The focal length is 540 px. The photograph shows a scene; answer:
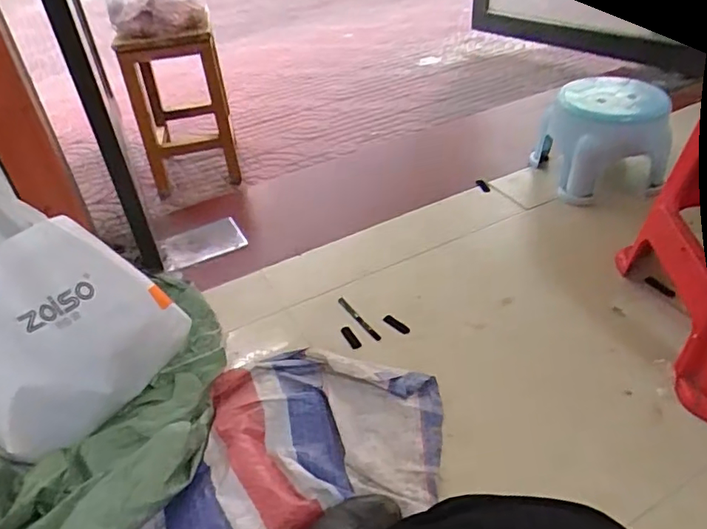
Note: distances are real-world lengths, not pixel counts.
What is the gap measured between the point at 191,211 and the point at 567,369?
2.975ft

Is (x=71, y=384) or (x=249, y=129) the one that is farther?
(x=249, y=129)

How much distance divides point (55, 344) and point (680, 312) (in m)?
1.007

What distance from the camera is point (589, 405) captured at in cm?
82.2

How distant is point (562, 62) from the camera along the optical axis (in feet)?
6.746

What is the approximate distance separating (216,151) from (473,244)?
71.1 cm

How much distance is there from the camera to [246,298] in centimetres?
105.2

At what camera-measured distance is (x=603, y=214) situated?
1.210 metres

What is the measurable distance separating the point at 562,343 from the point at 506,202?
1.535ft

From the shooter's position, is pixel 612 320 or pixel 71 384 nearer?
pixel 71 384

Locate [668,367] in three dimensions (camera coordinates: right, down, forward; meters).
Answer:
(0.490, 0.160, 0.841)

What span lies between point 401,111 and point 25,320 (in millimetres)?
1411

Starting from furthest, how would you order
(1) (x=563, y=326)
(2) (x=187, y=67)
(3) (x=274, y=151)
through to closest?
(2) (x=187, y=67)
(3) (x=274, y=151)
(1) (x=563, y=326)

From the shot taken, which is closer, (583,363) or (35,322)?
(35,322)

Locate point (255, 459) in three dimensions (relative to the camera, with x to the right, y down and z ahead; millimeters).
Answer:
(-132, 264, 731)

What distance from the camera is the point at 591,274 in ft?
3.383

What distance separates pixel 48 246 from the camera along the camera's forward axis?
744 millimetres

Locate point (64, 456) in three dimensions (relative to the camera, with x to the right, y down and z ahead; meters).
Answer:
(-0.384, 0.255, 0.720)

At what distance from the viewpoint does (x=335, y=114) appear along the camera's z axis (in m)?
1.894

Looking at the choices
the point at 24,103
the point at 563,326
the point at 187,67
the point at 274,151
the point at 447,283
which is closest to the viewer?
the point at 24,103

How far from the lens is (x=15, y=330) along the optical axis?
72.0 cm

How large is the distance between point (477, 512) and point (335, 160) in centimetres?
133.0

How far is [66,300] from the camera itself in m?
0.738
